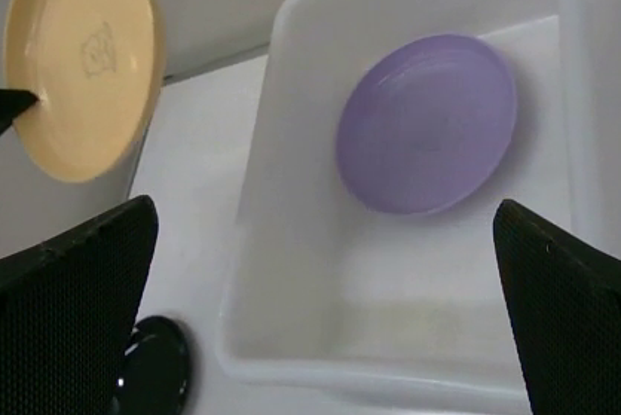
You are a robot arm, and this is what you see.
**Question:** How broad is the purple plate?
**Answer:** That'd be about 19.4 centimetres.

**Question:** How far away from the viewer does the purple plate sit?
**Answer:** I'd estimate 59.2 centimetres.

**Question:** How far is the purple plate at [427, 122] from the white plastic bin at [354, 301]?
**Answer:** Looks like 19.0 centimetres.

